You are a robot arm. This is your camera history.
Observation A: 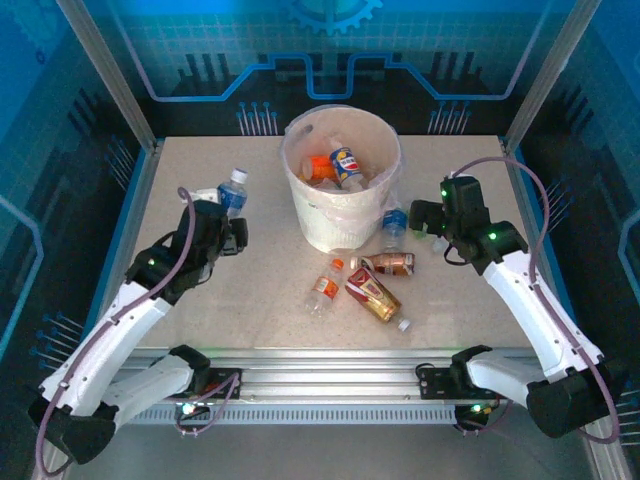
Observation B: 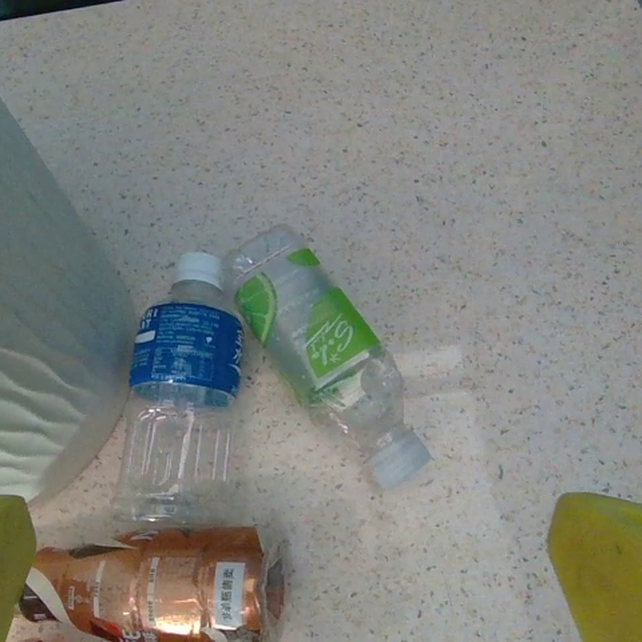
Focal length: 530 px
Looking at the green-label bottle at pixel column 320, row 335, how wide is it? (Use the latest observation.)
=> Around 54 mm.
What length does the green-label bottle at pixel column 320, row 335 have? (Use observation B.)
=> Around 160 mm.
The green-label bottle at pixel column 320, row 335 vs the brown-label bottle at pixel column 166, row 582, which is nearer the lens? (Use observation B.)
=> The brown-label bottle.
